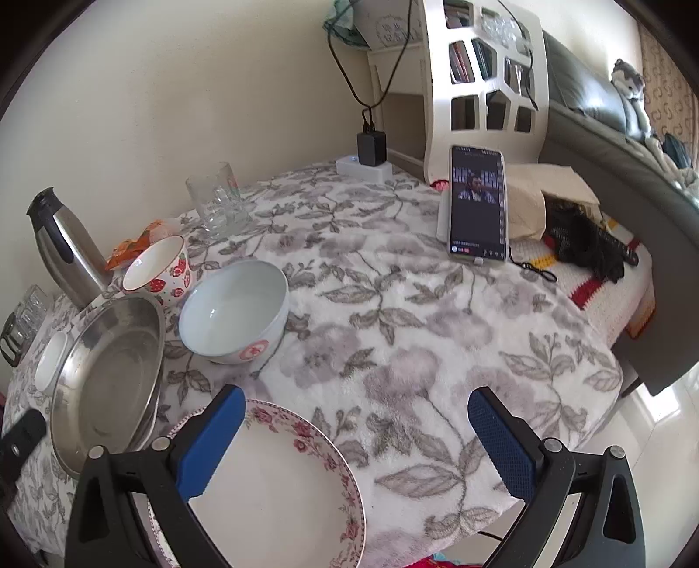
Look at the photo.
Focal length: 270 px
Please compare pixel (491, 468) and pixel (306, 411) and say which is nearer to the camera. pixel (491, 468)
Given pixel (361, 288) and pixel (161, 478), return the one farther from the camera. pixel (361, 288)
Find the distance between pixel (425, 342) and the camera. 239 mm
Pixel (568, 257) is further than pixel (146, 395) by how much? 103 mm
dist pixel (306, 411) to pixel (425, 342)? 122 mm
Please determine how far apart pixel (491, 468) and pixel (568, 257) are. 321 mm
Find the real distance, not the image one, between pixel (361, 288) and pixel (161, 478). 259 mm
